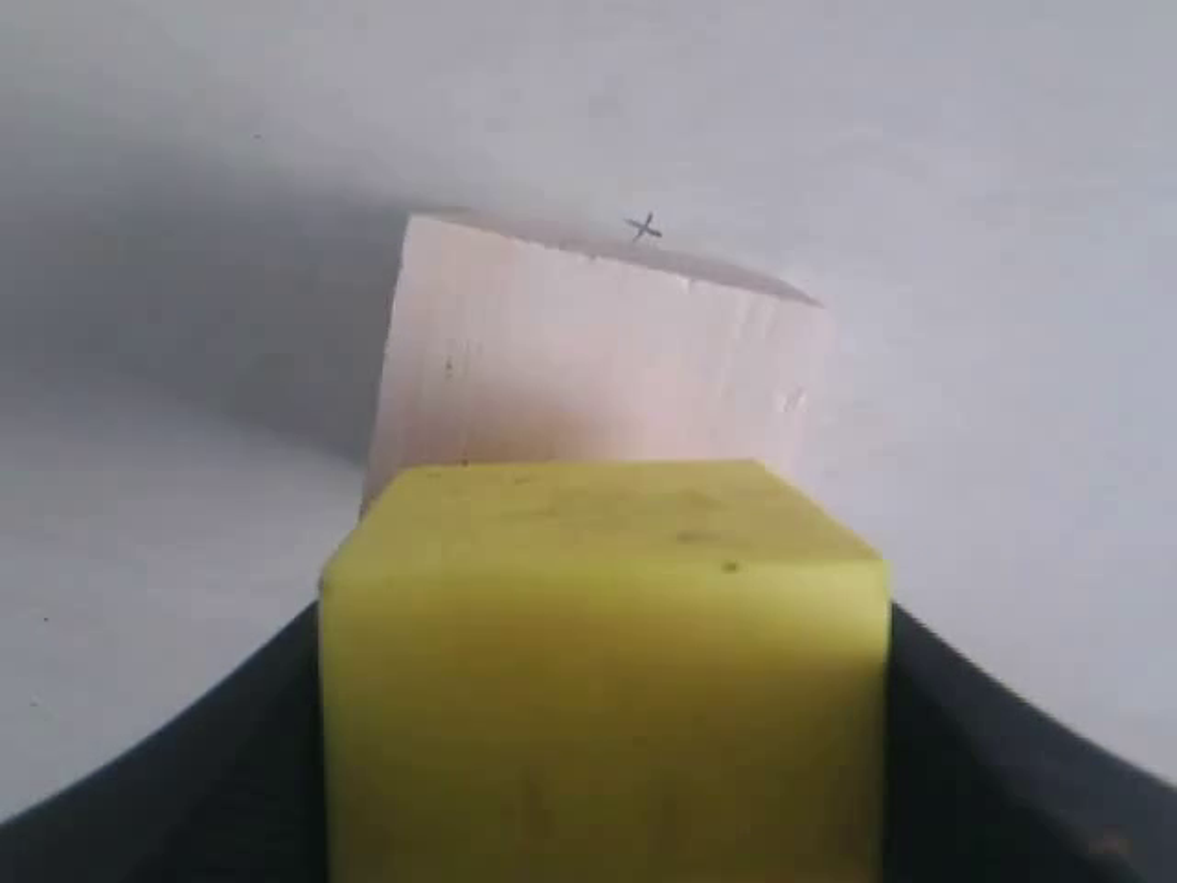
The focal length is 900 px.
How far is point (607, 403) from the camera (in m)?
0.170
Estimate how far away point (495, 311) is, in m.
0.167
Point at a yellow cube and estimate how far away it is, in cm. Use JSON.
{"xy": [602, 672], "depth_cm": 9.0}
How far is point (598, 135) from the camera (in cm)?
23.6
